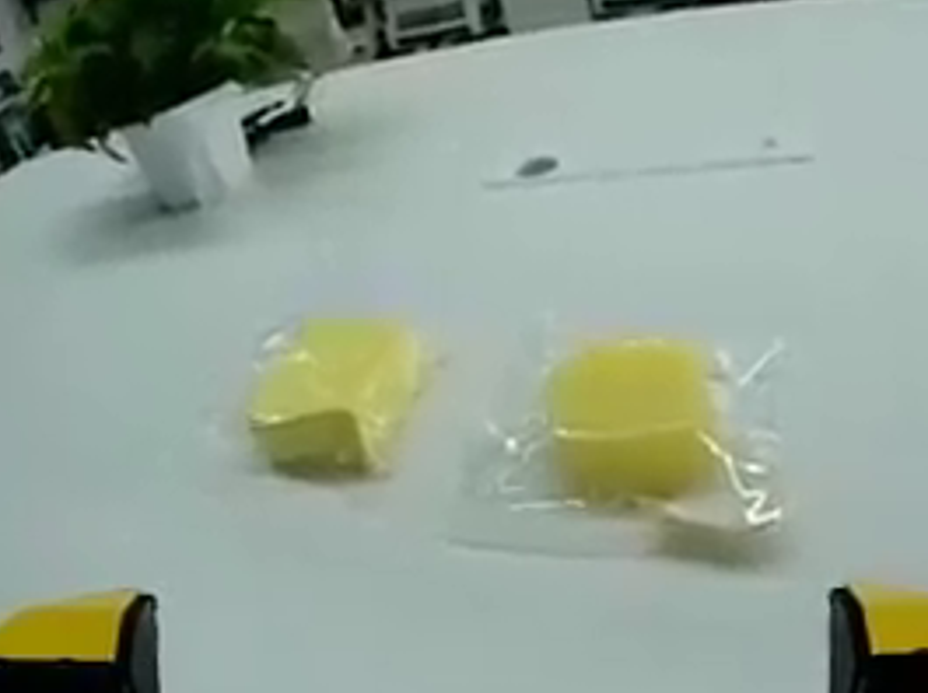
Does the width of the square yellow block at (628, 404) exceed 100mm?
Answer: no
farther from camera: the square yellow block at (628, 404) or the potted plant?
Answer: the potted plant
